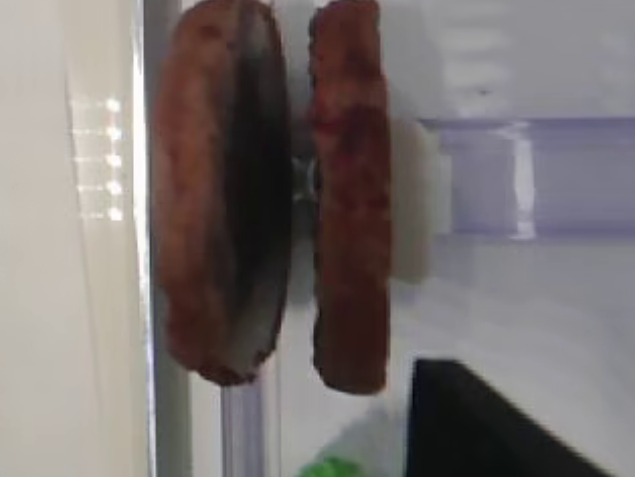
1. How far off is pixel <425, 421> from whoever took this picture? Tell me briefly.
Looks like 4.5 inches.
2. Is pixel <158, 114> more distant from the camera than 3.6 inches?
Yes.
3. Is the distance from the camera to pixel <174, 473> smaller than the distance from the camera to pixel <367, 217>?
No.
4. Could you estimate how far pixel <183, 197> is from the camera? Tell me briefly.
7.8 inches, roughly.
